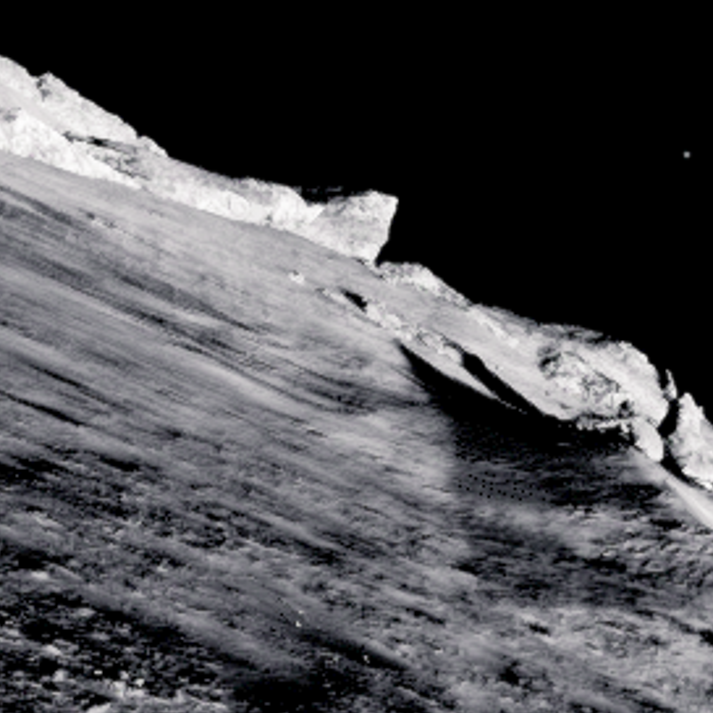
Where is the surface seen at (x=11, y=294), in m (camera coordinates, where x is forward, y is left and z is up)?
(14.21, 5.13, 1.01)

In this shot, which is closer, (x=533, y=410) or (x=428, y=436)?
(x=428, y=436)

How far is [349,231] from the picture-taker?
179 ft

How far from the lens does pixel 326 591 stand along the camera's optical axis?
775 centimetres

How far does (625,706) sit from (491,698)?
3.22m

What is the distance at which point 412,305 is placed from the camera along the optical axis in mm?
46710

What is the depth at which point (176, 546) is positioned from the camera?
6.83m

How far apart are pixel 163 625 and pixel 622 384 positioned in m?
48.9

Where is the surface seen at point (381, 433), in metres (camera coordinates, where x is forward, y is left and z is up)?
(20.48, -0.76, -1.82)

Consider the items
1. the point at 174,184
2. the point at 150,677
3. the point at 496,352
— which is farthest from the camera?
the point at 496,352

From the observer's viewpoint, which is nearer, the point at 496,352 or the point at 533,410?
the point at 533,410

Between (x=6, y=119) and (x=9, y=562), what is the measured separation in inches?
1292

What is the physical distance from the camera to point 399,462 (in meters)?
18.0

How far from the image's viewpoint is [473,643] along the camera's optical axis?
28.4 ft

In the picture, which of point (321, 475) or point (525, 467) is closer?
point (321, 475)

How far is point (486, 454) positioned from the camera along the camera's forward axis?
2253cm

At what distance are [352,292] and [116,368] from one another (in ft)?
97.1

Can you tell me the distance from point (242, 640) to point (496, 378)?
37093 millimetres

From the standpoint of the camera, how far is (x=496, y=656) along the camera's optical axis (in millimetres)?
8646

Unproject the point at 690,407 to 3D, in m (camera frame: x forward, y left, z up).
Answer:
(33.49, -14.10, -2.21)

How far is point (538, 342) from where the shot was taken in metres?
51.5

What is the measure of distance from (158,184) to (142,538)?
3686cm

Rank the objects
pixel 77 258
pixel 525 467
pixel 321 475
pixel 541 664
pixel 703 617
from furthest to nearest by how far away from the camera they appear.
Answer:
pixel 77 258 → pixel 525 467 → pixel 703 617 → pixel 321 475 → pixel 541 664
